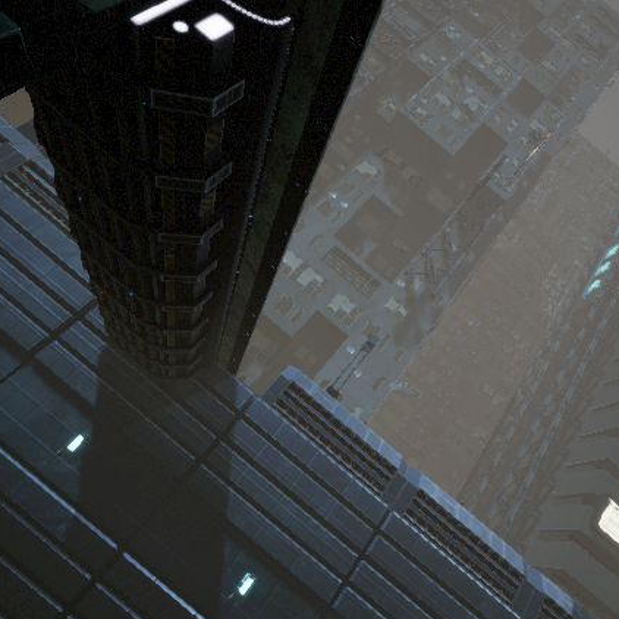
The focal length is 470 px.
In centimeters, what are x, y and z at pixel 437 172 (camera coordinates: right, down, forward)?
(1137, -1193, 4226)

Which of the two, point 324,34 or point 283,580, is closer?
point 324,34

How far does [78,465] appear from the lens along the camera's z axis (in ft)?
45.2

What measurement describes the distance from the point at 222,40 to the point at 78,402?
41.6 ft

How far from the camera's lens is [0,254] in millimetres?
15901

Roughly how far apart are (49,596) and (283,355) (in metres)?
25.6

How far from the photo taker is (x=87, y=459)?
1391cm

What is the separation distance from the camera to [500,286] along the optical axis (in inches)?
2881

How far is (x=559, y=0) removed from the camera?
58692 millimetres

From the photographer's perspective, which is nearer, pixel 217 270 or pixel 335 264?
pixel 217 270

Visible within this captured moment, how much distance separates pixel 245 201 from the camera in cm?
791

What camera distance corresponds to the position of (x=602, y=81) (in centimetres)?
5707

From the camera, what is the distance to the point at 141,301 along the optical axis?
995 cm

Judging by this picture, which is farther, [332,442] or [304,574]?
[332,442]

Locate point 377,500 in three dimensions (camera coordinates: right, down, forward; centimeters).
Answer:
(232, 651, 1532)

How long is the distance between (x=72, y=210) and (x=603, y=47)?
7160cm

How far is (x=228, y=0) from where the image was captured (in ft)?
17.2

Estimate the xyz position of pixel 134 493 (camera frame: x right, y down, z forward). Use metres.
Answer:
(-5.24, 5.55, 13.82)

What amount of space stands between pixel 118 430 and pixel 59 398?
204cm

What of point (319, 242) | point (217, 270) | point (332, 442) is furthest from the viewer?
point (319, 242)

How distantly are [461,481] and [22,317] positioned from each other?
5579cm

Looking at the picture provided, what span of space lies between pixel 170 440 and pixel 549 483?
109 ft

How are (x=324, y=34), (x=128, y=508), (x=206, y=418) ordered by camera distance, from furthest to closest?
(x=206, y=418) → (x=128, y=508) → (x=324, y=34)
